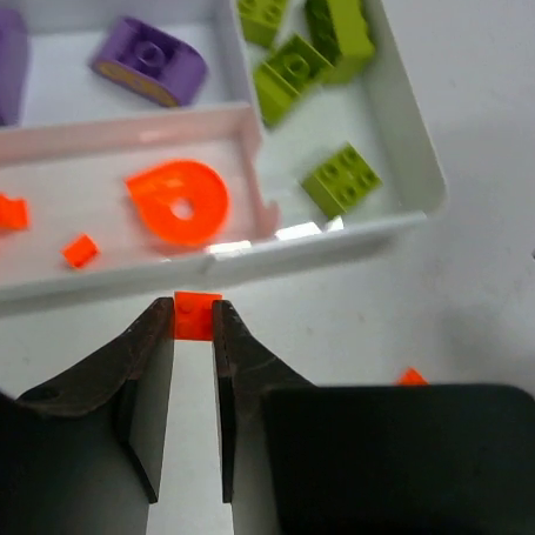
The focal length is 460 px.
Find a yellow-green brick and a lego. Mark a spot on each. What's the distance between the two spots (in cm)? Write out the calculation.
Yellow-green brick: at (345, 179), depth ≈ 26.2 cm
Lego: at (140, 58), depth ≈ 25.3 cm
Offset across the image ≈ 13.3 cm
Depth offset = 26.2 - 25.3 = 0.9 cm
Total distance = sqrt(offset across the image^2 + depth offset^2) = sqrt(13.3^2 + 0.9^2) = 13.3 cm
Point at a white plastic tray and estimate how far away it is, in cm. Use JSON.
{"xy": [67, 159], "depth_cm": 25.8}
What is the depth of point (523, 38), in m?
0.335
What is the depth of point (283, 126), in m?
0.284
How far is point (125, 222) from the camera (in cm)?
25.6
